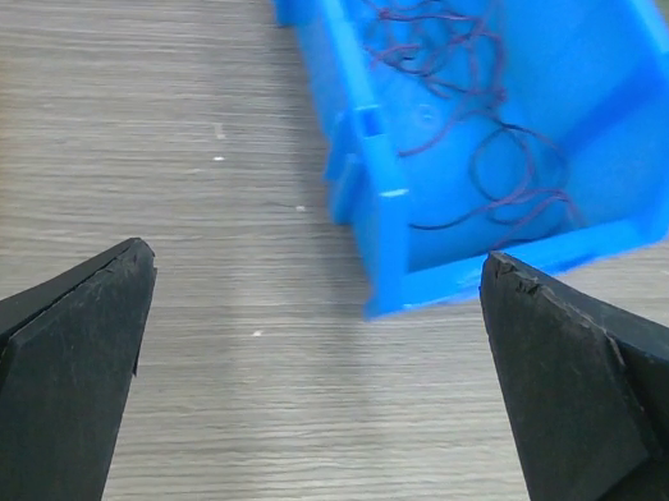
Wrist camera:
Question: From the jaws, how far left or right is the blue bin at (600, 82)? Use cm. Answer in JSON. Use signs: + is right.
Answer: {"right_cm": 14.1}

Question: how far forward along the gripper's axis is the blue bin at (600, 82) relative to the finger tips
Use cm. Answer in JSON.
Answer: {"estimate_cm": 13.8}

